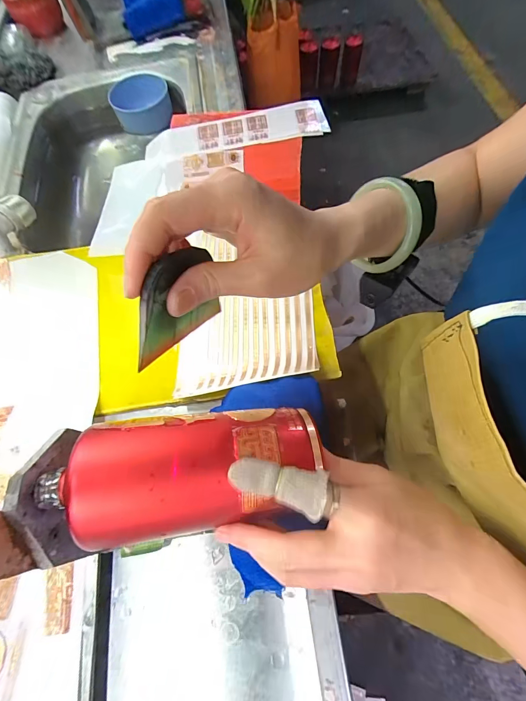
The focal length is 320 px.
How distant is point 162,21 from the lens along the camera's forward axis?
2.228 feet

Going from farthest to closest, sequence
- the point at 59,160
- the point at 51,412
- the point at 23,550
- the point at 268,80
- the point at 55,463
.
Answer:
the point at 268,80, the point at 59,160, the point at 51,412, the point at 55,463, the point at 23,550

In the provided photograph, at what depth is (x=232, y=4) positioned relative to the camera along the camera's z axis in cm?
87.2

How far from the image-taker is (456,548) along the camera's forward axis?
20.7 centimetres

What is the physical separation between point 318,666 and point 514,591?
165 millimetres

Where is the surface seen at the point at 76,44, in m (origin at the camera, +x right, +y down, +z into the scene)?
(-0.413, -0.679, 0.728)

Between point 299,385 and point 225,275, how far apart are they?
151 mm

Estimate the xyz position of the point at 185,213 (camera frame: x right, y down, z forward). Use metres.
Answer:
(-0.039, -0.068, 0.162)

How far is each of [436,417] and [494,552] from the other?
0.319ft

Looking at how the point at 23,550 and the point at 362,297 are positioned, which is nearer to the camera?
the point at 23,550

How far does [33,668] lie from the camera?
271mm

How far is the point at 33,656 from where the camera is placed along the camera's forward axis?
0.899ft

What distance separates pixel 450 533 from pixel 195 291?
22.9 cm

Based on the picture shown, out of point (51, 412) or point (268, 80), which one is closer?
point (51, 412)

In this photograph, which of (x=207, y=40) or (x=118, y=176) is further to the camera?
(x=207, y=40)

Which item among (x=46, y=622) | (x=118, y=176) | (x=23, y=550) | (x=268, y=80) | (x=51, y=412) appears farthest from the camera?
(x=268, y=80)

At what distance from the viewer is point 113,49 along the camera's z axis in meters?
0.685

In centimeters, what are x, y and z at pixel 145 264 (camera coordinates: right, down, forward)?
(-6.0, -4.3, 16.4)

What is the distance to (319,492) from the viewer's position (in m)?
0.185

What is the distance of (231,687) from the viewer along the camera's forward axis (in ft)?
0.848

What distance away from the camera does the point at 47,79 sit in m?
0.652

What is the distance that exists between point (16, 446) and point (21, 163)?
0.517 m
